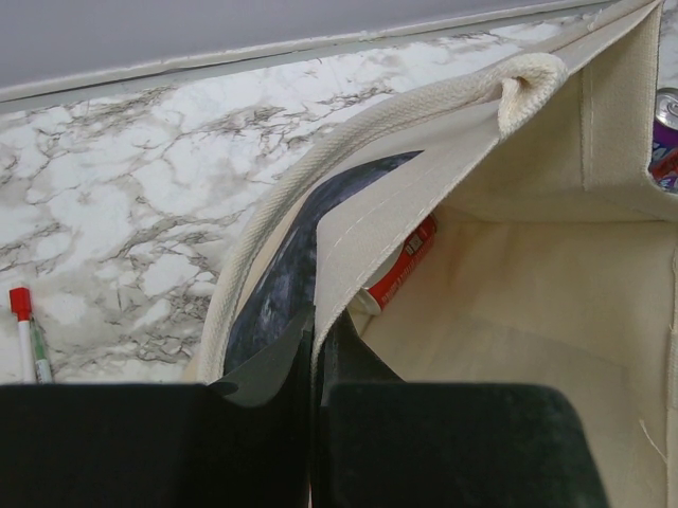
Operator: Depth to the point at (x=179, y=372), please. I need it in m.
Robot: 0.397 metres
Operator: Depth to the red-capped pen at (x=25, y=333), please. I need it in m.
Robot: 0.391 metres
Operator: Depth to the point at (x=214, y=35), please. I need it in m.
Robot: 0.522 metres
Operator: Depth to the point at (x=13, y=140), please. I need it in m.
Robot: 0.473 metres
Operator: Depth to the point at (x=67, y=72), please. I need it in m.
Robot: 0.507 metres
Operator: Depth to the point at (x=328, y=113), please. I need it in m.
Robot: 0.519 metres
